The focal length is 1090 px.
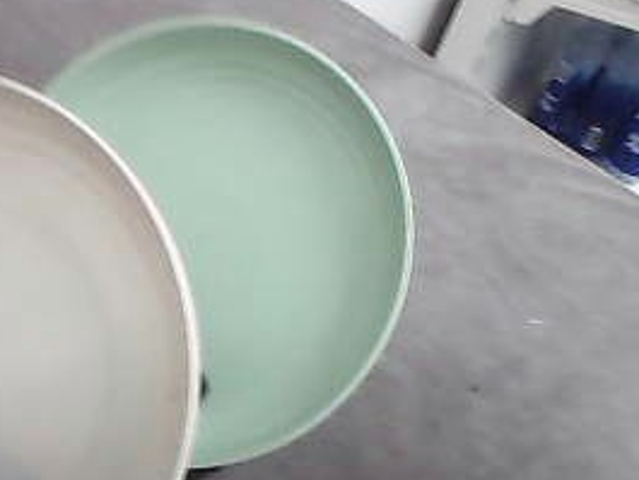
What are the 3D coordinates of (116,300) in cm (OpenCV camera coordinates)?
(-7.0, 2.1, 38.0)

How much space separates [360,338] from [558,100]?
4.822ft

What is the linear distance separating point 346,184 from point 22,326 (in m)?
0.167

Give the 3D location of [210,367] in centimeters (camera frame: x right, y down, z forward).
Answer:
(-5.0, 5.9, 50.3)

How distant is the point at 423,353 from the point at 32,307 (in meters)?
0.317

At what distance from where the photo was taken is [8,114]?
0.382 m

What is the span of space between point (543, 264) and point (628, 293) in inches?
2.74

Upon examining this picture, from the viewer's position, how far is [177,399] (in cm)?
35.8

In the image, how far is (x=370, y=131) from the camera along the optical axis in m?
0.485

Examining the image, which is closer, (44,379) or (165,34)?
(44,379)

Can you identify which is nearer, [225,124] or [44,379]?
[44,379]

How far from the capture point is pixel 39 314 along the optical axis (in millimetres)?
392

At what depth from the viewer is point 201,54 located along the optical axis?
518 millimetres

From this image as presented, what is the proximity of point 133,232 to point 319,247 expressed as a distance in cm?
14.3

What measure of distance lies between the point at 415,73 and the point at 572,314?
1.062 feet

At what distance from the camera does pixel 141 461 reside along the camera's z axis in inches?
14.20

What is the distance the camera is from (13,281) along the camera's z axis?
0.396 meters

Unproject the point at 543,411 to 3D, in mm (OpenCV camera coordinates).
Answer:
(136, 104, 655)

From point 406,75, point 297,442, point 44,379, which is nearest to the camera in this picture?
point 44,379

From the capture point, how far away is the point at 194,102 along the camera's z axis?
526 millimetres

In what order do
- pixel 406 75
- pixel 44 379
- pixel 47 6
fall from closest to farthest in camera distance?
pixel 44 379 → pixel 47 6 → pixel 406 75

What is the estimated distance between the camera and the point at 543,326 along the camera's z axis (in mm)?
732
